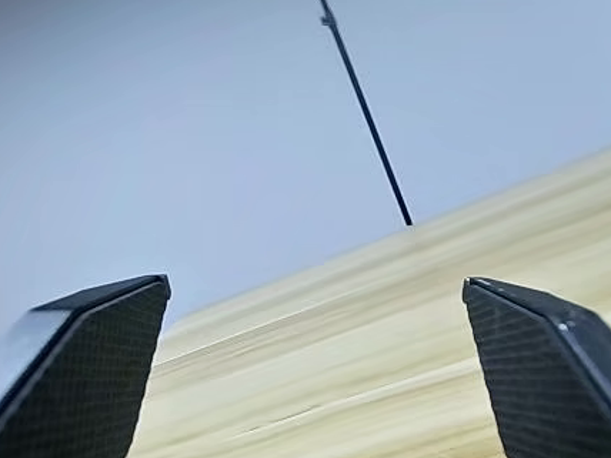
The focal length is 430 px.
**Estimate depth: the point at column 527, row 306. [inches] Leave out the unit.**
2.9

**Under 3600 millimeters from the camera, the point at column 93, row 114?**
yes

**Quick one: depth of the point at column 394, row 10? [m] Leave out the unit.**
1.455

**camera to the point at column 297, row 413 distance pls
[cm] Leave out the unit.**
32.7

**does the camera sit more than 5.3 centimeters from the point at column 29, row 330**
yes

